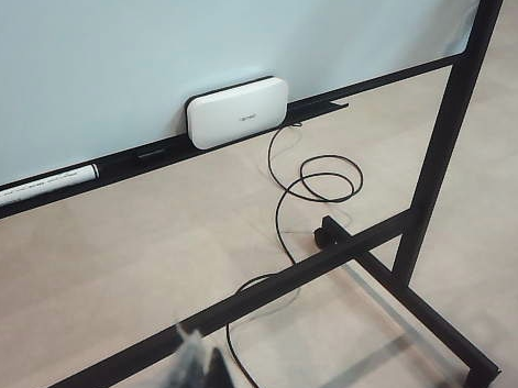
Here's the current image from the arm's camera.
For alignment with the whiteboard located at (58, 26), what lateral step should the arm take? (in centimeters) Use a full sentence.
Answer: Laterally, the whiteboard located at (58, 26) lies away from the gripper tips by 16.3 cm left.
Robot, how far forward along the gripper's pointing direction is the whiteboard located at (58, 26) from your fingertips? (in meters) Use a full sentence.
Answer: In the gripper's forward direction, the gap from the tips to the whiteboard located at (58, 26) measures 0.379 m.
